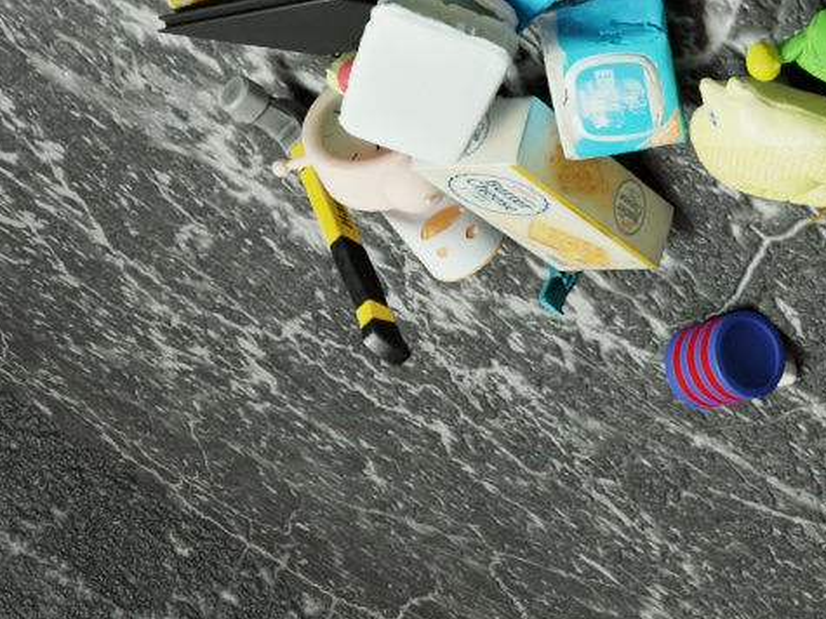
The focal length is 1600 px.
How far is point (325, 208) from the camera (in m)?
1.337
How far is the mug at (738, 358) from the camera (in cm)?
137.7
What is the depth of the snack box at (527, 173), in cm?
124.1
